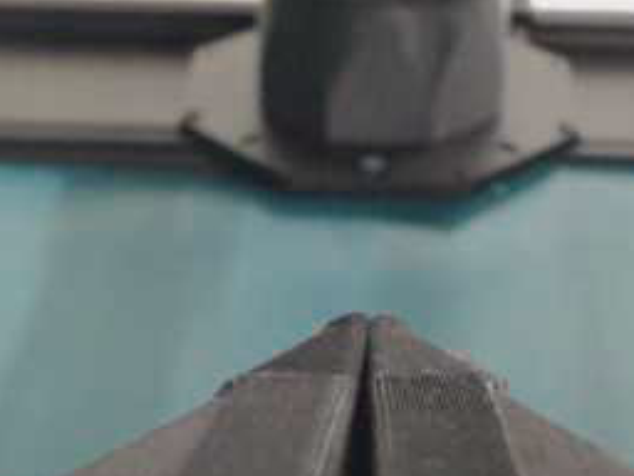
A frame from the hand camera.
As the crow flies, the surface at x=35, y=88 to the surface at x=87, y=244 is 18.7 cm.
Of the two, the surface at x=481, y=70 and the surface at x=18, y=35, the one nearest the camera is the surface at x=481, y=70.
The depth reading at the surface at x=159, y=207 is 77.4 cm.
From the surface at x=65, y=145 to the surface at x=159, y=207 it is 7.6 cm.
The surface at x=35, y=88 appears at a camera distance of 90.0 cm.
